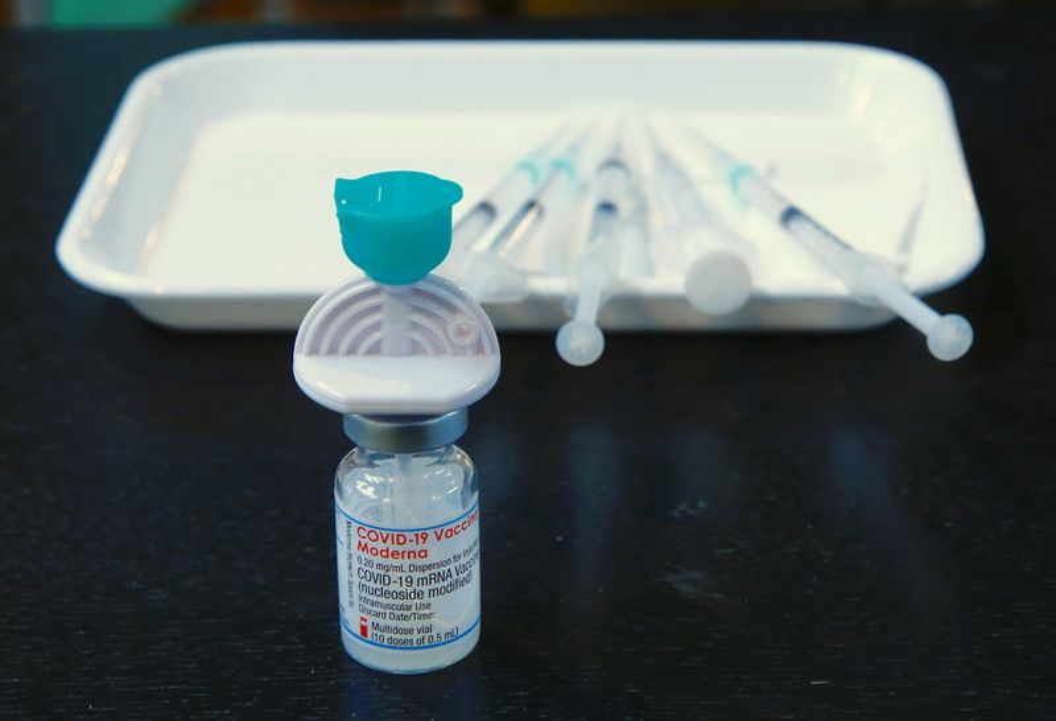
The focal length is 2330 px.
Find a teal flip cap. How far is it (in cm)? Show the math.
Location: (396, 223)
Edges: (338, 223), (450, 223)
Size in the image = 450 - 338 = 112 px
Real size ≈ 2.0 cm
Distance from the camera = focal length · real size / size in the image = 2330 · 2.0 / 112 = 41.6 cm
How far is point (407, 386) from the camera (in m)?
0.418
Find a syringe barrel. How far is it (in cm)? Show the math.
Location: (791, 219)
Edges: (733, 172), (845, 263)
Size in the image = √((845 - 733)² + (263 - 172)²) = 144 px
Real size ≈ 3.6 cm
Distance from the camera = focal length · real size / size in the image = 2330 · 3.6 / 144 = 58.2 cm
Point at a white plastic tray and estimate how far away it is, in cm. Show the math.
Location: (466, 120)
Edges: (83, 186), (961, 153)
Size in the image = √((961 - 83)² + (186 - 153)²) = 879 px
Real size ≈ 24.4 cm
Distance from the camera = focal length · real size / size in the image = 2330 · 24.4 / 879 = 64.7 cm
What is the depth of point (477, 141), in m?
0.662
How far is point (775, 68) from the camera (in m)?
0.687
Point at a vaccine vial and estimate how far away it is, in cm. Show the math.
Location: (408, 544)
Edges: (403, 417), (411, 671)
Size in the image = √((411 - 403)² + (671 - 417)²) = 254 px
Real size ≈ 4.8 cm
Distance from the camera = focal length · real size / size in the image = 2330 · 4.8 / 254 = 44.0 cm
